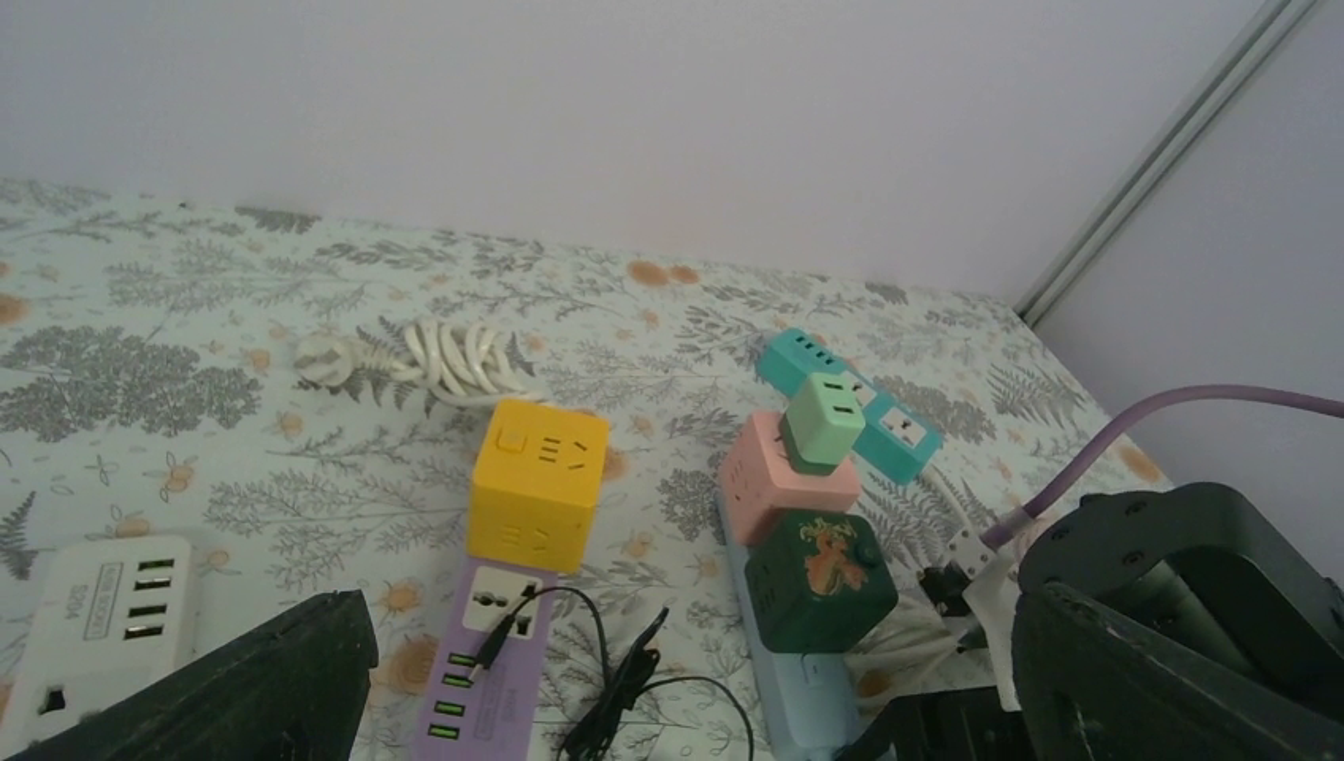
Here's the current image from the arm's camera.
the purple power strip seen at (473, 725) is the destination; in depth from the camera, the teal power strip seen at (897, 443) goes closer
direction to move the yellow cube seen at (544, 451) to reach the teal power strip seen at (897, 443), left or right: right
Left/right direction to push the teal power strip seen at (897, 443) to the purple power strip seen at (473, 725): left.
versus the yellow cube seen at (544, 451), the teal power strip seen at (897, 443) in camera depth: farther
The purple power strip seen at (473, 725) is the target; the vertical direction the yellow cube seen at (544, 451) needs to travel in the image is down.
